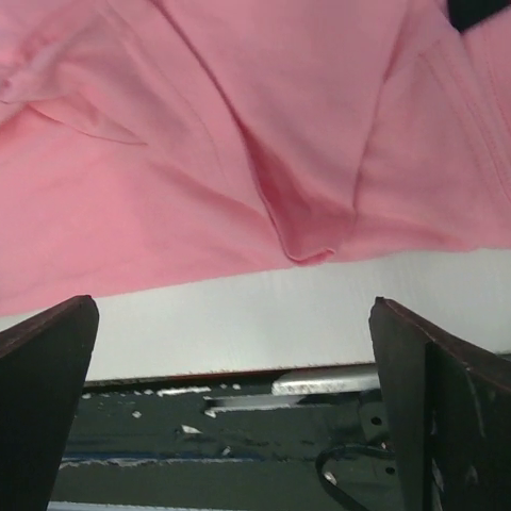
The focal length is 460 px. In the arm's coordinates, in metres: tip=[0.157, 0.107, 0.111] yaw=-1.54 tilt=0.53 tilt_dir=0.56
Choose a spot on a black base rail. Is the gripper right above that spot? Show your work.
Black base rail: at (225, 426)
Where the gripper would land: (287, 215)
Offset right in the image ≈ -0.042 m
Offset up in the image ≈ -0.164 m
Image right, in the arm's axes = (cos(yaw), sin(yaw)) = (cos(-1.54), sin(-1.54)) = (0.031, -1.000)
Image up, in the arm's axes = (-sin(yaw), cos(yaw)) = (1.000, 0.031)
Move = offset right × image right + offset up × image up = -0.042 × (0.031, -1.000) + (-0.164) × (1.000, 0.031) = (-0.165, 0.037) m
Target = tip + move = (0.157, 0.107) + (-0.165, 0.037) = (-0.008, 0.144) m
Length of the move = √((-0.165)² + 0.037²) = 0.169 m
Lined up (within 0.02 m)? 0.169 ≥ 0.02, so no
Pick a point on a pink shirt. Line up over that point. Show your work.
Pink shirt: at (118, 138)
Where the gripper would land: (287, 215)
Offset right in the image ≈ -0.094 m
Offset up in the image ≈ 0.033 m
Image right, in the arm's axes = (cos(yaw), sin(yaw)) = (cos(-1.54), sin(-1.54)) = (0.031, -1.000)
Image up, in the arm's axes = (-sin(yaw), cos(yaw)) = (1.000, 0.031)
Move = offset right × image right + offset up × image up = -0.094 × (0.031, -1.000) + 0.033 × (1.000, 0.031) = (0.030, 0.095) m
Target = tip + move = (0.157, 0.107) + (0.030, 0.095) = (0.187, 0.202) m
Length of the move = √(0.030² + 0.095²) = 0.100 m
Lined up to begin with (within 0.02 m)? 0.100 ≥ 0.02, so no
